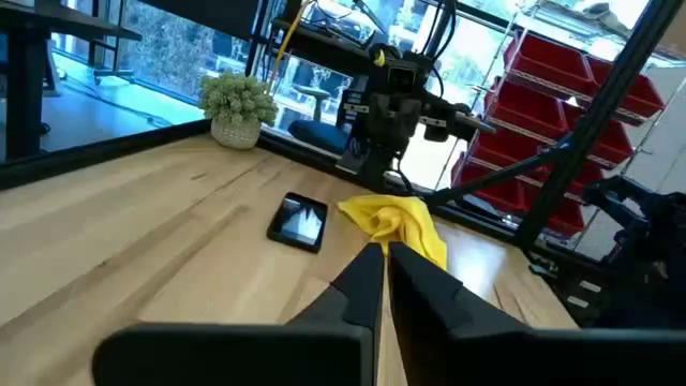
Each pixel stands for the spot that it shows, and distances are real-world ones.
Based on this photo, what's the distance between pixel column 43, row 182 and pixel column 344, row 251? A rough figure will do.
Roughly 14 inches.
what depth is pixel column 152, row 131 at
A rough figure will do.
The depth is 23 inches.
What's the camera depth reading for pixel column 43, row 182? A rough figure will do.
About 15 inches.
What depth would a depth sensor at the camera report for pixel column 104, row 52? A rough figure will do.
Depth: 114 inches.
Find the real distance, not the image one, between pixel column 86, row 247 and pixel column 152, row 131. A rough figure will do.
My estimate is 12 inches.
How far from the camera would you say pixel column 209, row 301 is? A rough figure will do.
Pixel column 209, row 301 sits about 13 inches away.
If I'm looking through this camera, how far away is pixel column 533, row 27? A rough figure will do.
73 inches.
